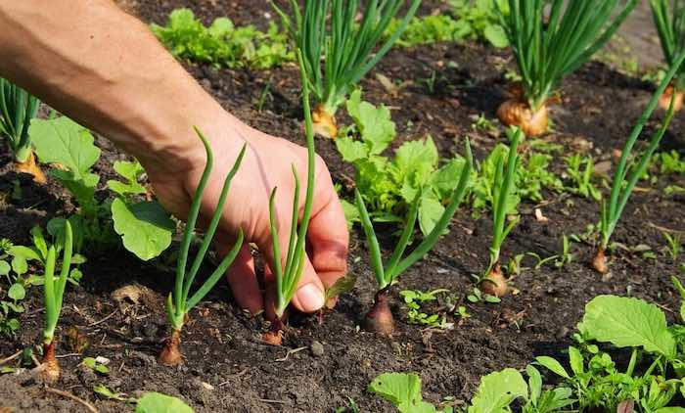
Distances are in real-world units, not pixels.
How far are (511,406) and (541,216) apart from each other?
3.15ft

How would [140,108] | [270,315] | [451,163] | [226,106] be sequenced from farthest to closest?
[226,106] > [451,163] > [270,315] > [140,108]

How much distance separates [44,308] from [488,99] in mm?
2043

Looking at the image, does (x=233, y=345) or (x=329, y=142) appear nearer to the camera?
(x=233, y=345)

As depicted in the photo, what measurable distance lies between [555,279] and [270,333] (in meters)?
0.85

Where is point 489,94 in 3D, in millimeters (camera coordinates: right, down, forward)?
(555, -422, 3574)

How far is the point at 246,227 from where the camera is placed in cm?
191

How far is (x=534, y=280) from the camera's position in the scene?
2484mm

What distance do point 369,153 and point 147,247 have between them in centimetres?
99

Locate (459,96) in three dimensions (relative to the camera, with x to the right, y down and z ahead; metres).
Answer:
(0.44, -0.41, 3.53)

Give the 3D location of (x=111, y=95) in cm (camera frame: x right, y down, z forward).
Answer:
(-42, -20, 171)

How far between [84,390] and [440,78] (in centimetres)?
220

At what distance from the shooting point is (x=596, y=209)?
9.50 ft

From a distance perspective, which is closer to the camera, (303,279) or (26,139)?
(303,279)

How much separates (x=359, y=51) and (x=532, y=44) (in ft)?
1.95

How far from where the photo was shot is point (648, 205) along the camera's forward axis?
2.98 metres

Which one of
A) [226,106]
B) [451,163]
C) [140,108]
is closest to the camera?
[140,108]

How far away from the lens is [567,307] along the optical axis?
237cm

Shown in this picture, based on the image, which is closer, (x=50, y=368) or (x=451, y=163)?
(x=50, y=368)

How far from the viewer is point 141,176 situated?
8.42 ft

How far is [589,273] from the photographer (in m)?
2.54

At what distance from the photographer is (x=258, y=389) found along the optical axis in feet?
6.25

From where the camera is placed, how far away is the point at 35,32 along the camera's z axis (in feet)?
5.24
